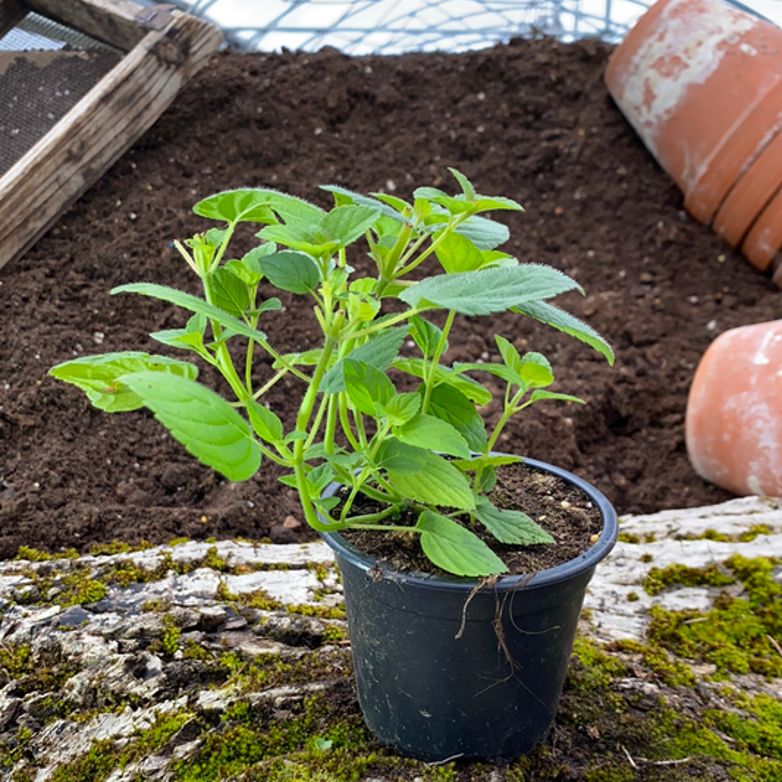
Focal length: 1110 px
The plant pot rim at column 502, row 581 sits 47.7 centimeters from the camera.
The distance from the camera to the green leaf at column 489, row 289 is 43.1 centimeters.
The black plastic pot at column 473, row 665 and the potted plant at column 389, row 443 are 10.9 centimeters apart.
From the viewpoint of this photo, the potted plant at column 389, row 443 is 48.4 centimeters away.
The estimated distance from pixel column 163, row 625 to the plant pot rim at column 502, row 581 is 22.5 centimeters.
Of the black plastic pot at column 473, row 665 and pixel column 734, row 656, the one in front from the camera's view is the black plastic pot at column 473, row 665.
